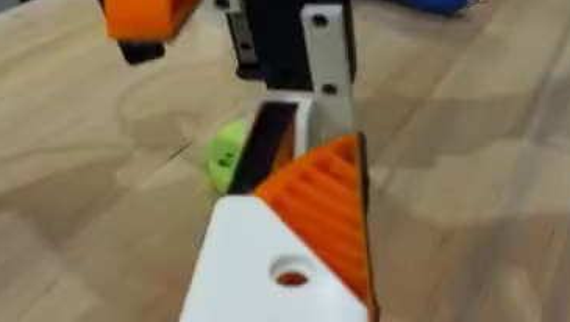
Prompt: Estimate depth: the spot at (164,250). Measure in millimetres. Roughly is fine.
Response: It's about 381 mm away.

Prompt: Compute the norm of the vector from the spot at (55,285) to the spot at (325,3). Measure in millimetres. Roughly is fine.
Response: Close to 238 mm.

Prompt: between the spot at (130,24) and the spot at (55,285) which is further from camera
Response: Probably the spot at (55,285).

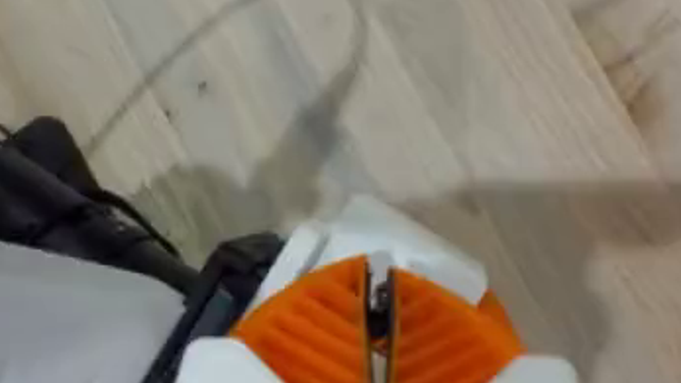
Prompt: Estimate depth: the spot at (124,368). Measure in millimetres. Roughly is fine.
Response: It's about 219 mm away.

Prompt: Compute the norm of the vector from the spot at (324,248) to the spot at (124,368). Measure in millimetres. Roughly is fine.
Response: Close to 71 mm.

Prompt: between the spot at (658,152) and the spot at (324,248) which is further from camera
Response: Probably the spot at (658,152).

